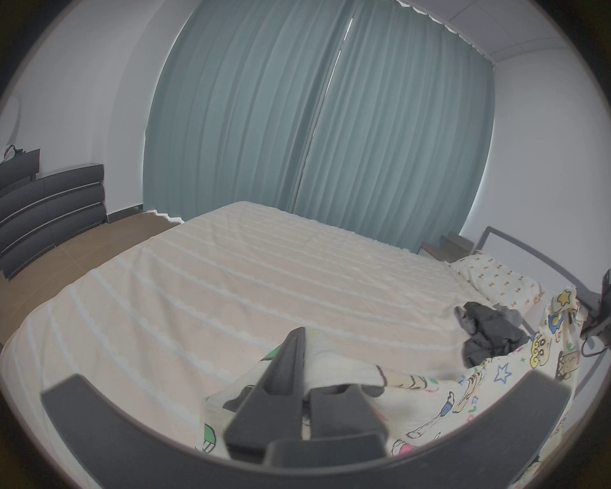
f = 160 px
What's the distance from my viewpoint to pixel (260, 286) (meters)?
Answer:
0.382 meters
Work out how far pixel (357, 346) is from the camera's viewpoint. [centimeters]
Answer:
28.6 centimeters
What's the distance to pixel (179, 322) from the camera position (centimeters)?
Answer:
22.6 centimeters
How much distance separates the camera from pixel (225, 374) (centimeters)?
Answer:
18.0 centimeters
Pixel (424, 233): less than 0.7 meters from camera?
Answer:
No
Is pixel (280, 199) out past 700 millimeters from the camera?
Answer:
Yes
